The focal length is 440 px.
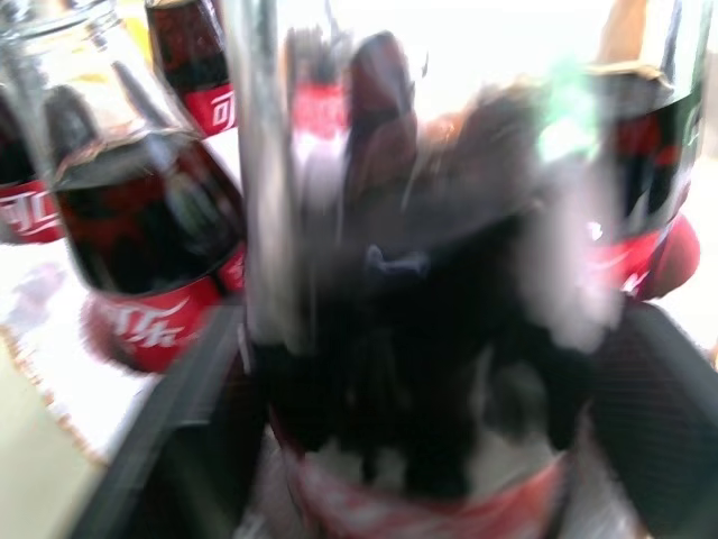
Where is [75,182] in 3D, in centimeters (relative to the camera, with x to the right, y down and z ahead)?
(-6.2, -1.9, 9.7)

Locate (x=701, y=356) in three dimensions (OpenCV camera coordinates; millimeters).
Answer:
(51, 13, 64)

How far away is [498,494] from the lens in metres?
0.06

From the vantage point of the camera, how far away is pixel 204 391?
61mm

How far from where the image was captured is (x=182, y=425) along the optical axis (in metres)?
0.06

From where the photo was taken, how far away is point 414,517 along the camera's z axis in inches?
2.39

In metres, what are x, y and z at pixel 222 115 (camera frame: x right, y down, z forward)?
(-0.061, -0.071, 0.203)

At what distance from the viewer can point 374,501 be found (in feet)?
0.20

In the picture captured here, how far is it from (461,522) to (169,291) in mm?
80

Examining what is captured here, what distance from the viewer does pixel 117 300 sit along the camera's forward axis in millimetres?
108

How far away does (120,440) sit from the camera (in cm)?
5.7

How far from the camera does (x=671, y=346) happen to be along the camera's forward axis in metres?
0.07

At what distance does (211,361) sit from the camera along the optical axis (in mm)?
65
